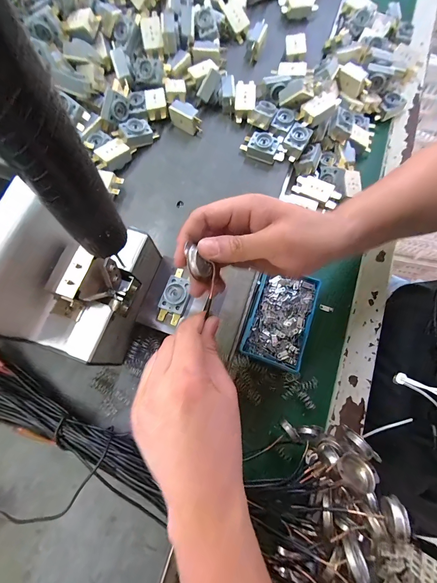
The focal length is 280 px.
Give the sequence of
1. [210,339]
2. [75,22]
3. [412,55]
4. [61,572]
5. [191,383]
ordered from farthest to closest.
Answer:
[412,55] > [75,22] > [61,572] > [210,339] > [191,383]

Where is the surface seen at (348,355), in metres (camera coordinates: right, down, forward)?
(0.157, 0.078, 0.336)

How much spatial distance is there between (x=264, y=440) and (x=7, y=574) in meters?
0.270

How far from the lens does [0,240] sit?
0.193m

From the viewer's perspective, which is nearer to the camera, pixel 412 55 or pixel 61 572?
pixel 61 572

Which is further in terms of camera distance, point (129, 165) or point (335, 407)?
point (129, 165)

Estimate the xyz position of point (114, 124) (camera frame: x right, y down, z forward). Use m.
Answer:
(-0.138, -0.221, 0.367)

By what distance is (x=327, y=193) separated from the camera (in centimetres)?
35.1

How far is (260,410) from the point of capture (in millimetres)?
326

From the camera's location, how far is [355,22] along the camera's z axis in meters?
0.426

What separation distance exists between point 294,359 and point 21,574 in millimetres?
332

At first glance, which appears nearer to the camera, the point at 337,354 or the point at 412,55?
the point at 337,354

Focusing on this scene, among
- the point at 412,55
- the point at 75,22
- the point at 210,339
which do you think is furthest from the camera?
the point at 412,55

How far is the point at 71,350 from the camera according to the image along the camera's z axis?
23.3 cm

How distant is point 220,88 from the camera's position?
0.379m

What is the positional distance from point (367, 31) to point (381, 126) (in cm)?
15.4

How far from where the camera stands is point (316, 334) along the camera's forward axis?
35.1cm

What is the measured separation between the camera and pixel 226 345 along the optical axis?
0.311 m

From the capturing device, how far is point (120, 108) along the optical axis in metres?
0.361

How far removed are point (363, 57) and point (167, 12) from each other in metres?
0.282

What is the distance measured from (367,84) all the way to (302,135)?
0.141 meters

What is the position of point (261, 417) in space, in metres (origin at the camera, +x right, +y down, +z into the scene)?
(0.050, 0.147, 0.324)

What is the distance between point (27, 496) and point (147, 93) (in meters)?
0.490
